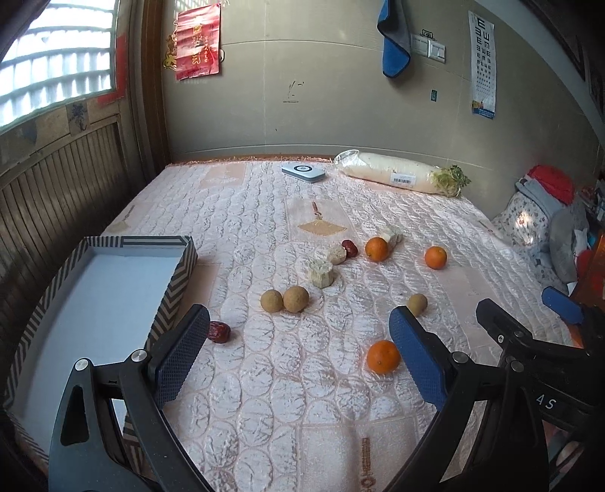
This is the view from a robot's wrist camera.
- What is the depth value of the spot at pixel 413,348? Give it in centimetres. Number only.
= 8.2
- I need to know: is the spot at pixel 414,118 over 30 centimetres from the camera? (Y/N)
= Y
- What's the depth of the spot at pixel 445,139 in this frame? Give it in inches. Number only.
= 30.4
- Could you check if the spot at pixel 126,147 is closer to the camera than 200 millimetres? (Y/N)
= N
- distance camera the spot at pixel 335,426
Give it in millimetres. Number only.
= 146
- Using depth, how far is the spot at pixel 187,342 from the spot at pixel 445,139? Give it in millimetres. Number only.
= 1081
